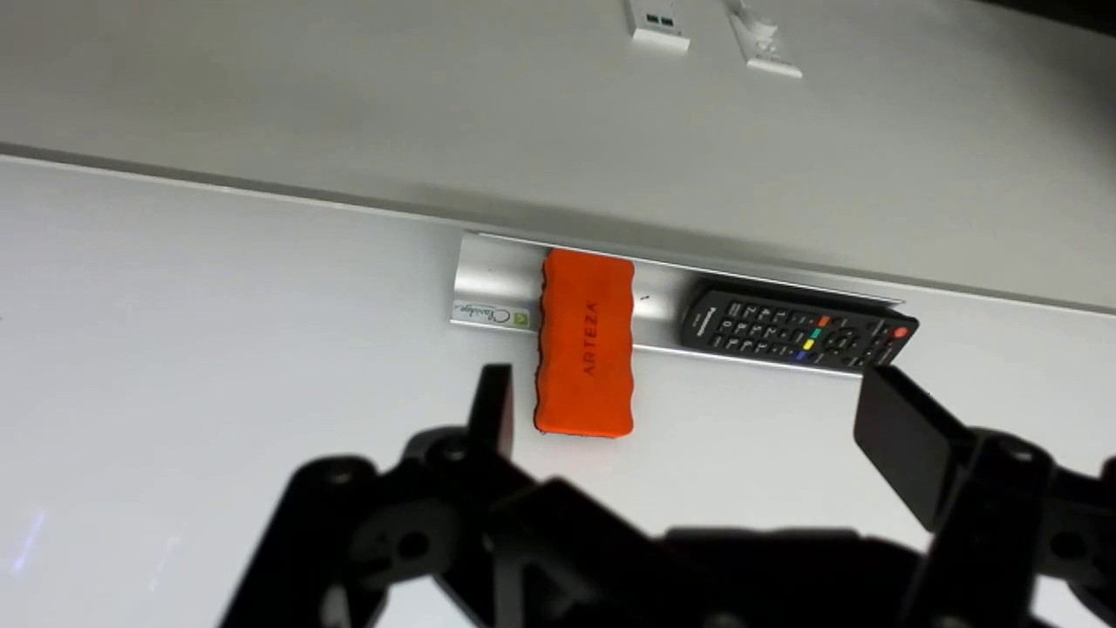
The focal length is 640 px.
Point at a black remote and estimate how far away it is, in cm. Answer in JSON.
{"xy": [757, 321], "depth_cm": 42.3}
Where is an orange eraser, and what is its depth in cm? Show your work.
Location: (587, 382)
Opposite edges: (583, 434), (591, 255)
Span in pixels = √((591 − 583)² + (434 − 255)²) = 179 px
Actual span ≈ 11.0 cm
Distance = focal length × actual span / span in pixels = 640 × 11.0 / 179 = 39.3 cm
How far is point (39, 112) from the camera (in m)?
0.453
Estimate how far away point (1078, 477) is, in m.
0.116
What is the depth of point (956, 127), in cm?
81.9
